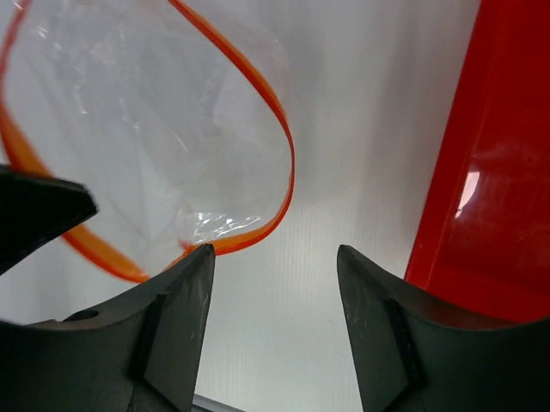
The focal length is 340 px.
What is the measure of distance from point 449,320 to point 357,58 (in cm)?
21.8

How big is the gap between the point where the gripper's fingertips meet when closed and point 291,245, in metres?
0.142

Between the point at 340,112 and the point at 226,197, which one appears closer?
the point at 340,112

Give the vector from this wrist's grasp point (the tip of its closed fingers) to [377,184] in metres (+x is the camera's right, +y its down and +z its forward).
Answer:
(0.076, -0.039, 0.103)

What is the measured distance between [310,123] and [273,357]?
21.9 centimetres

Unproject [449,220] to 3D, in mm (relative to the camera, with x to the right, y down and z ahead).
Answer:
(120, 7, 235)

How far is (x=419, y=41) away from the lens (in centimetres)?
22.3

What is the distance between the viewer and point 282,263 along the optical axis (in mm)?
297

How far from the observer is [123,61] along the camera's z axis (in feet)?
1.050

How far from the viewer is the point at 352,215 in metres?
0.264

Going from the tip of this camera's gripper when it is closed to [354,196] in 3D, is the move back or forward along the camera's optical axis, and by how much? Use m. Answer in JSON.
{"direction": "forward", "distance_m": 0.112}

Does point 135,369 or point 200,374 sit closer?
point 135,369

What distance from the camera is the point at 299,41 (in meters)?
0.254

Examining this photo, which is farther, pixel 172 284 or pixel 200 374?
pixel 200 374

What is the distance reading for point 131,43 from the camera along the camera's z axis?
312mm

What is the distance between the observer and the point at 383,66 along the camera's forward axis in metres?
0.235

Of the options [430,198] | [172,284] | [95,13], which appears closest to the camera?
[172,284]

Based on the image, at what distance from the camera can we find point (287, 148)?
0.274 metres

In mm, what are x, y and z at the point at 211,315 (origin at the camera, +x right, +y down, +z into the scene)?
(-68, 107, 340)

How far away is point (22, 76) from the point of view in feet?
1.241

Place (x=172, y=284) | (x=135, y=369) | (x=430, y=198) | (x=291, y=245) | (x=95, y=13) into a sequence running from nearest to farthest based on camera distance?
(x=135, y=369) < (x=172, y=284) < (x=430, y=198) < (x=291, y=245) < (x=95, y=13)

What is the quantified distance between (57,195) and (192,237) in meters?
0.189

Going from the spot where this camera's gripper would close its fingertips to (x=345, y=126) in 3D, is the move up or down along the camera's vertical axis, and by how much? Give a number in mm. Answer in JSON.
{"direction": "up", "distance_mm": 82}

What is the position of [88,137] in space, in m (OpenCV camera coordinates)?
(-0.203, -0.077, 0.357)

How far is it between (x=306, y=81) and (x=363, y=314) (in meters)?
0.200

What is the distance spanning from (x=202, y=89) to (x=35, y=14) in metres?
0.223

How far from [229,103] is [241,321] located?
0.669ft
